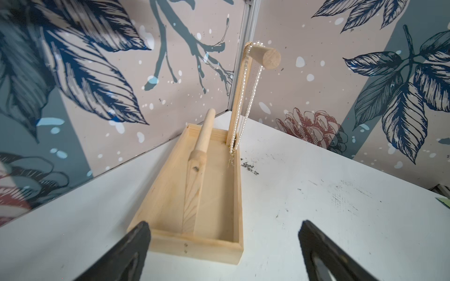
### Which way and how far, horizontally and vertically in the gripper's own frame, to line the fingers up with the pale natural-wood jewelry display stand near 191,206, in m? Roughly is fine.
In the tool frame, pointing the fingers straight at the pale natural-wood jewelry display stand near 191,206 calls for a shift of 0.04 m to the left and 0.06 m down.

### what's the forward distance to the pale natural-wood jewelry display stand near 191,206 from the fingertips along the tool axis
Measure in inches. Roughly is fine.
3 in or so.

